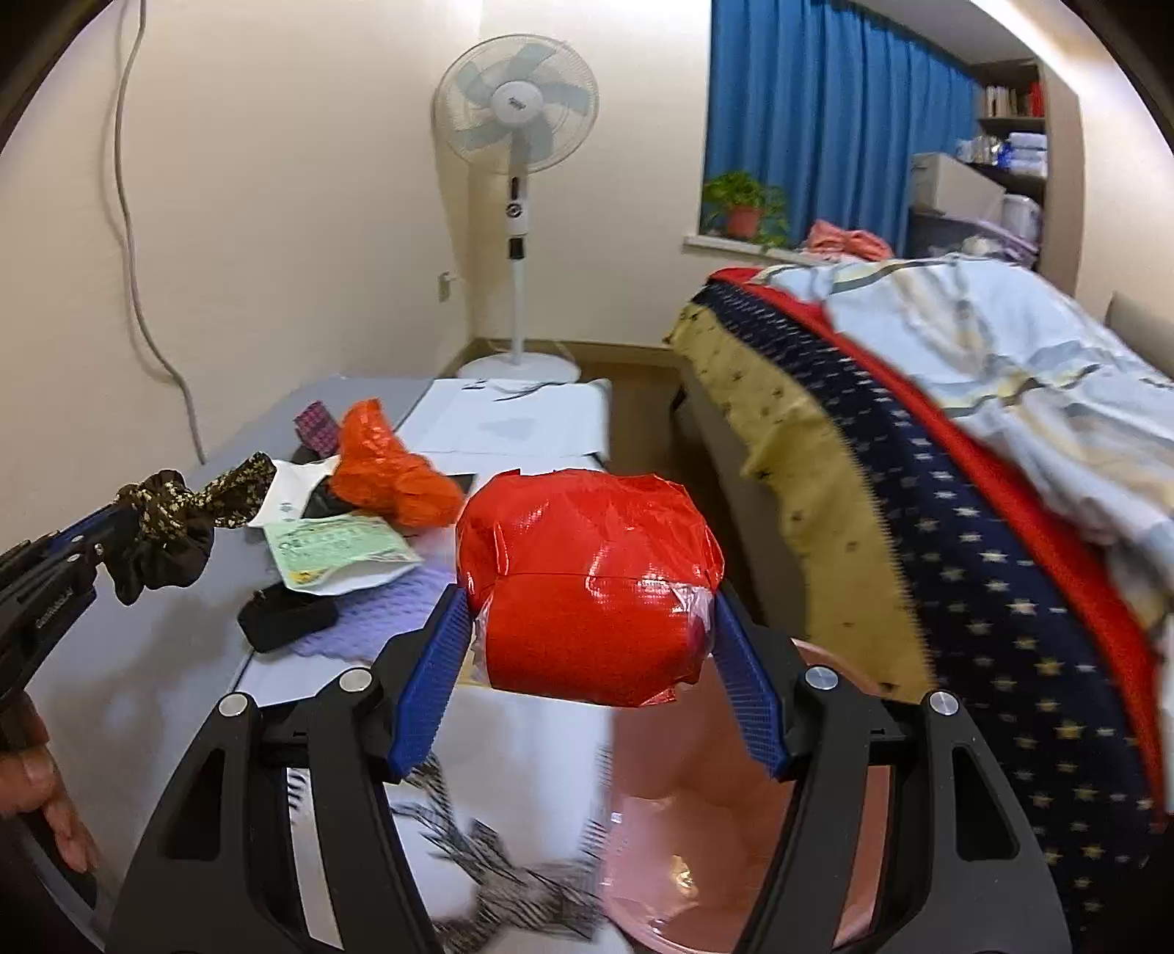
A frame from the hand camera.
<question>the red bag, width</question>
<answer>I'd say 67 mm.</answer>
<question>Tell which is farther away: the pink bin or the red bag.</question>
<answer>The pink bin, it's more distant.</answer>
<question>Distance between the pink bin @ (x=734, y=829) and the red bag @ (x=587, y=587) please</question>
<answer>It comes to 503 mm.</answer>
